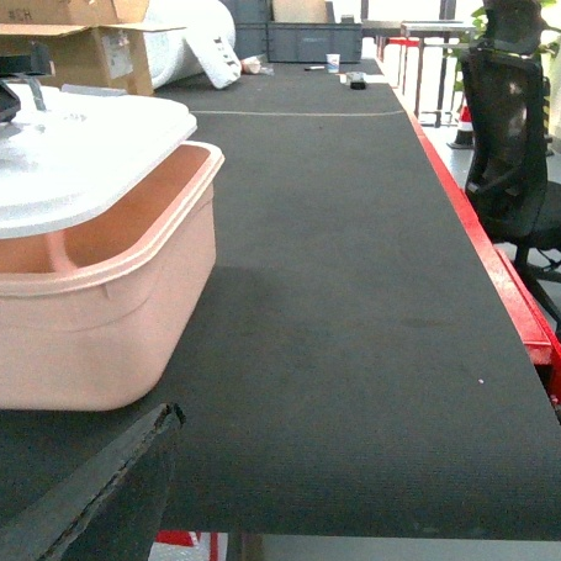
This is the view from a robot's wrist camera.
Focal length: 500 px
Query: Given the gripper's current pointing direction, how far ahead of the fingertips is the box @ (79, 310)? Use cm.
Result: 19.9
Query: How far across, left or right, is the box @ (79, 310) from the jaws? Use cm. Use signs: + is right.
Result: -17.9
